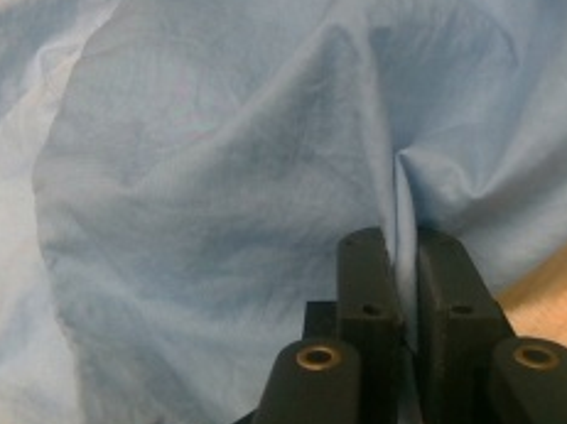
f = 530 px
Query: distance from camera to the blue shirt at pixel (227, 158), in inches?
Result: The camera is 4.2 inches from the blue shirt at pixel (227, 158).
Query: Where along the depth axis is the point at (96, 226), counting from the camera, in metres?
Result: Its depth is about 0.119 metres.
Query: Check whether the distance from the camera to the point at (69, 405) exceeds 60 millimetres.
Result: Yes.
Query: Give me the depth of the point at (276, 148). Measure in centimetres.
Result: Roughly 10.6 centimetres from the viewpoint.
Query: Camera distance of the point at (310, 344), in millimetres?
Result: 73 millimetres from the camera.
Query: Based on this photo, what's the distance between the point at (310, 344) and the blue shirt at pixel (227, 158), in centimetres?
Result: Somewhere around 4.7 centimetres.
